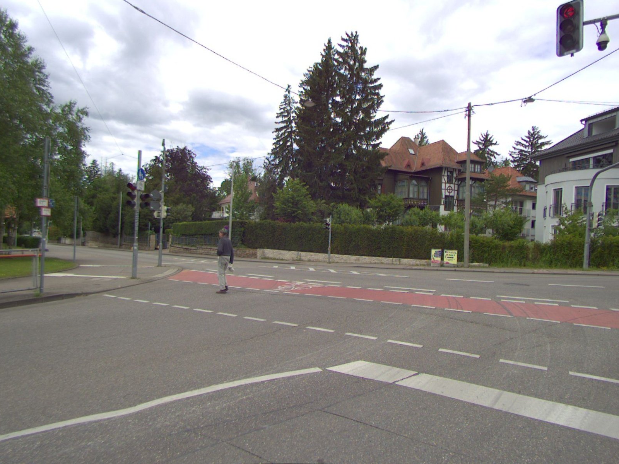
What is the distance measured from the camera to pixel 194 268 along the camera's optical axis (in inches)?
635

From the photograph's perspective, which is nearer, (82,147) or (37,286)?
(37,286)

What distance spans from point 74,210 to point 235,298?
13862 millimetres

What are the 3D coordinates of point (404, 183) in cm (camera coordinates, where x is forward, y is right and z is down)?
(5303, 1295, -643)

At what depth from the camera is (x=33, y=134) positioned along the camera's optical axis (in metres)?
21.4

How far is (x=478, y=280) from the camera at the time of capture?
13302mm

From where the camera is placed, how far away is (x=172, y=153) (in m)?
78.6

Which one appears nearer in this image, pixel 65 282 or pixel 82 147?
pixel 65 282

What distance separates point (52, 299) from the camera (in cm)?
849

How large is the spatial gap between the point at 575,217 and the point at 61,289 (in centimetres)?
3330

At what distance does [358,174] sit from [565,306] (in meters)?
35.6

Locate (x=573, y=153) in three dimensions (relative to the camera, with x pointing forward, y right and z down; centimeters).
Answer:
(3623, 2421, -696)

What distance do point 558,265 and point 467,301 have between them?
18779 mm

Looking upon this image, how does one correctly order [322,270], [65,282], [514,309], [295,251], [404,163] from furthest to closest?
[404,163], [295,251], [322,270], [65,282], [514,309]

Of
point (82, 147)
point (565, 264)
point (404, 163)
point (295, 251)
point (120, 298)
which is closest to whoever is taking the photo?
point (120, 298)

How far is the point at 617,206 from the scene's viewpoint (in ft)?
103

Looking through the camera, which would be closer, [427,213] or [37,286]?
[37,286]

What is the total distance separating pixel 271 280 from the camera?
482 inches

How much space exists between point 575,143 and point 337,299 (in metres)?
36.5

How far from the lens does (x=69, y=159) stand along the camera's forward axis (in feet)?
65.5

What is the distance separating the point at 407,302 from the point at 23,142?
63.4 feet

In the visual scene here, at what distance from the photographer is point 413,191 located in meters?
53.0

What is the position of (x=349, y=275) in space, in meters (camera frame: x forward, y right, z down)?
(14.49, 1.51, 1.57)
